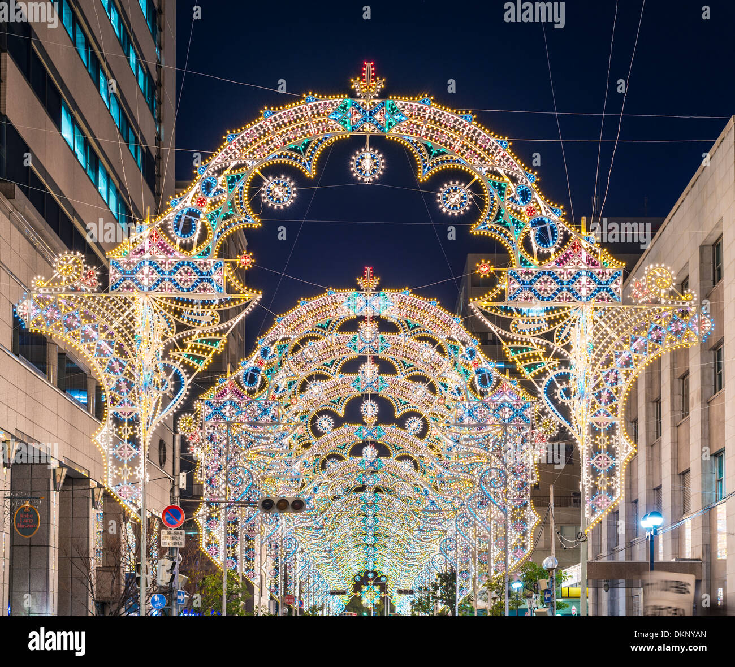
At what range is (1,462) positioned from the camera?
30125 millimetres

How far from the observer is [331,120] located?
22.5 meters

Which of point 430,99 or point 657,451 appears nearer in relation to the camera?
point 430,99

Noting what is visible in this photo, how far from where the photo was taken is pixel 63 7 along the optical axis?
38250 mm

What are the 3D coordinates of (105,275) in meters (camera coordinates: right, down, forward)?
(-10.85, -2.40, 46.12)

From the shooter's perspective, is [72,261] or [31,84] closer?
[72,261]

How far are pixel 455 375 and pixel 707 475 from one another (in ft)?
28.9

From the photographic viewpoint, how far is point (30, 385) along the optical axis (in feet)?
108

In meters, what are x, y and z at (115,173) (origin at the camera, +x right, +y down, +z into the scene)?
(-10.83, -6.89, 47.91)

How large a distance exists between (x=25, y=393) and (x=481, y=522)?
2031cm

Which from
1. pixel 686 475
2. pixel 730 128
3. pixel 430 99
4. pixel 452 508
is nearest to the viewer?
pixel 430 99

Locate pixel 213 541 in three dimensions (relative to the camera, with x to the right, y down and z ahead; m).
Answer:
(-5.91, 7.97, 42.72)

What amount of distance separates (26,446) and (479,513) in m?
26.7

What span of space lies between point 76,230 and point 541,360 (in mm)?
21613

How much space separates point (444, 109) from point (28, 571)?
21.0 metres

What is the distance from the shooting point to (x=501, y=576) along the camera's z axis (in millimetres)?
50594

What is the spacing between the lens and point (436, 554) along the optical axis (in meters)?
77.5

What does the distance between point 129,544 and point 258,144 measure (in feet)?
84.1

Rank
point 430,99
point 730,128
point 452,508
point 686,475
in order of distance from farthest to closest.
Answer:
point 452,508 → point 686,475 → point 730,128 → point 430,99

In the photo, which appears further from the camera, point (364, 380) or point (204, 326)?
point (364, 380)

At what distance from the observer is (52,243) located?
36094 millimetres

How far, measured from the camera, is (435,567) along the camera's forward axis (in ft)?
259
